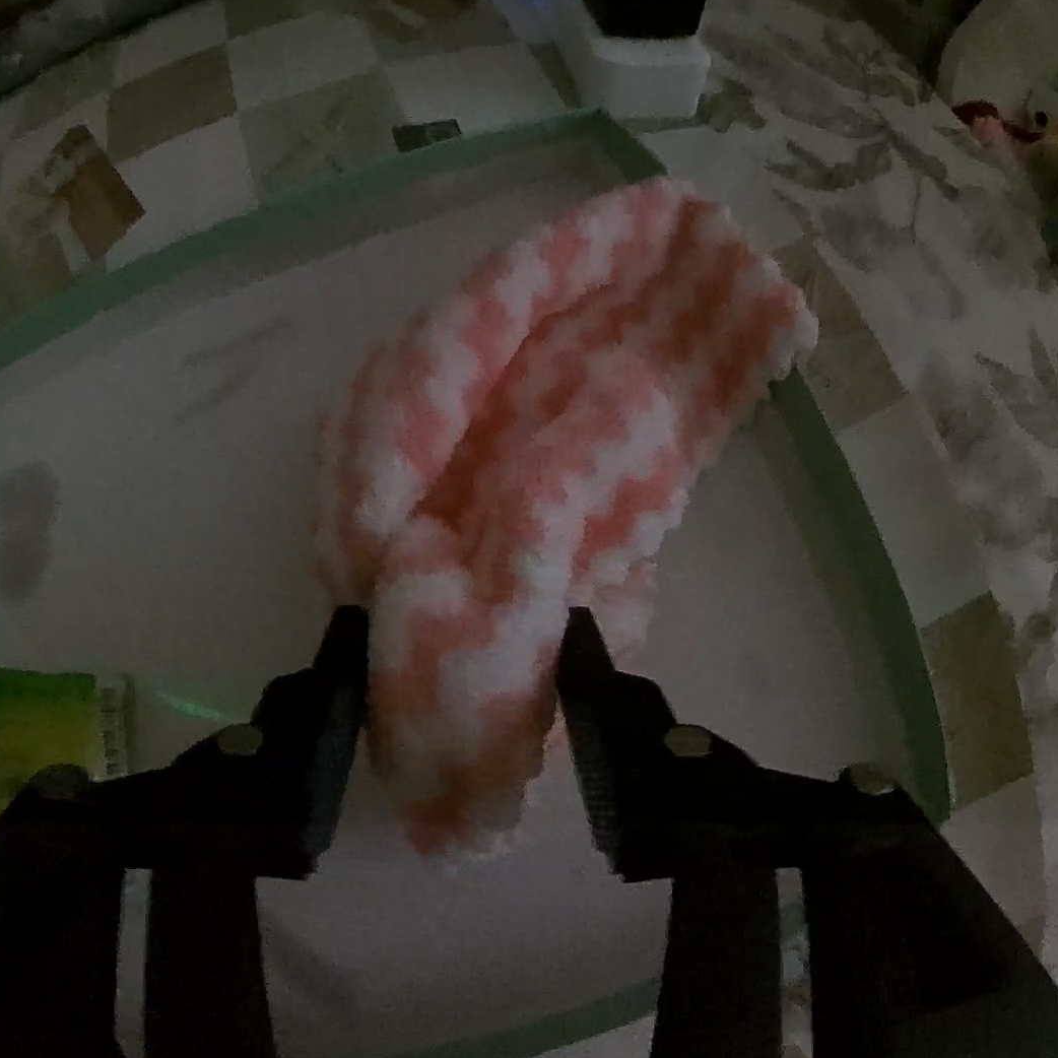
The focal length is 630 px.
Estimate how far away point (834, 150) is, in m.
0.200
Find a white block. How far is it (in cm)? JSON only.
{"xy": [643, 76], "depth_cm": 18.8}
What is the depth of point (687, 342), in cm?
15.7
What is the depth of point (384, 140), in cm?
20.0
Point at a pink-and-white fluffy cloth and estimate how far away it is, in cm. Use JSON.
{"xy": [537, 436], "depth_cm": 13.7}
